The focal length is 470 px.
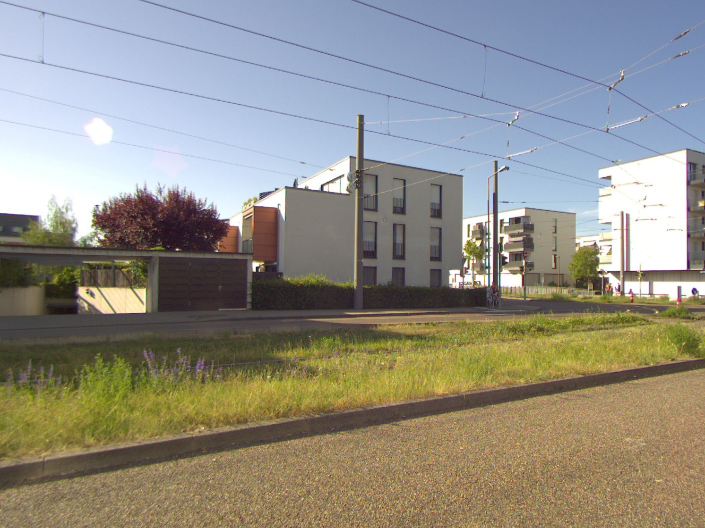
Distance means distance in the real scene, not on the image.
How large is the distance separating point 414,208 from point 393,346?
74.5ft

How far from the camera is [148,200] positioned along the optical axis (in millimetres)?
29033

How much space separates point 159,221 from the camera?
26542mm

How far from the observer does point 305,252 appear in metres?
27.6

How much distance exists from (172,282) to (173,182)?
10366mm

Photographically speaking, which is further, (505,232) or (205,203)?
(505,232)

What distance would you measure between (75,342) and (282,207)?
17363 millimetres

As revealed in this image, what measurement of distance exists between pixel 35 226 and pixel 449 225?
45.5 meters

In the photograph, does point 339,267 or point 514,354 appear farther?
point 339,267

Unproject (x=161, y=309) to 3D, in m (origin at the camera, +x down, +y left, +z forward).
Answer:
(1.82, 7.92, 19.61)

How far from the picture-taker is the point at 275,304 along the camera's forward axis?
22.7 meters

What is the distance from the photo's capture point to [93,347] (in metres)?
9.54

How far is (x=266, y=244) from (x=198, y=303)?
737 centimetres

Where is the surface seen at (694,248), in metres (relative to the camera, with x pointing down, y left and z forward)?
(-1.72, -39.69, 52.69)

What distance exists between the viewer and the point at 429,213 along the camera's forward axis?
107 ft

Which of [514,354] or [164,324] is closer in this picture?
[514,354]

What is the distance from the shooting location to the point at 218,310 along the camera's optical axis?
19.6 meters

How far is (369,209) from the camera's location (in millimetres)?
29903

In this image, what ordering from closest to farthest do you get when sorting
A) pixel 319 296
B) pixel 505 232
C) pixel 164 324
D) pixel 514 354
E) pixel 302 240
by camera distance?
pixel 514 354 < pixel 164 324 < pixel 319 296 < pixel 302 240 < pixel 505 232

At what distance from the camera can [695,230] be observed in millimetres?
50753

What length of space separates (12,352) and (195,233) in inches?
747

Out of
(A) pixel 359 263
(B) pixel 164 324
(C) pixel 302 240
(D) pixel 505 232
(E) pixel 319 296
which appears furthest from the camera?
(D) pixel 505 232

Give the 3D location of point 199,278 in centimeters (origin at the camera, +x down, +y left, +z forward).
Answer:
(62, 693, 2127)
